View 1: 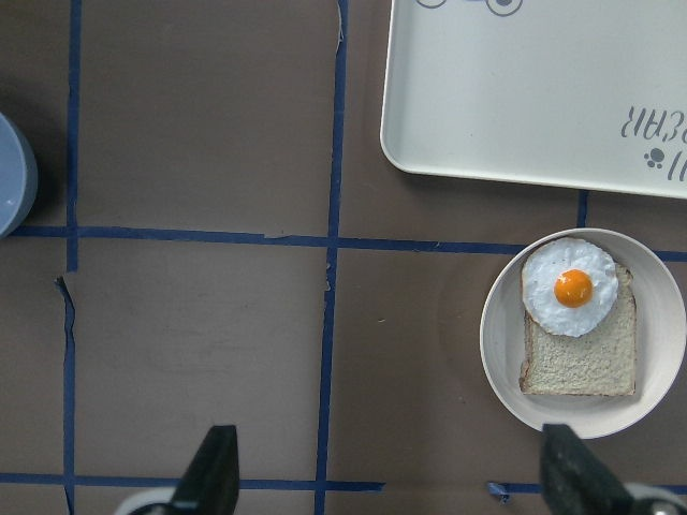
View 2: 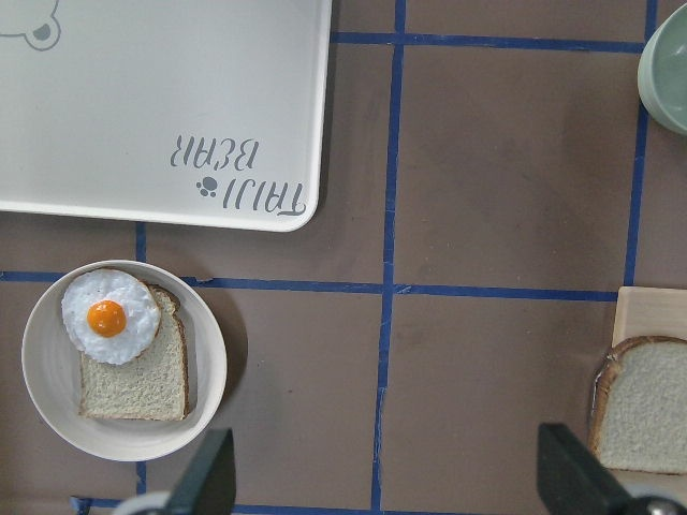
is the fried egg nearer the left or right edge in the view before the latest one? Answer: Right.
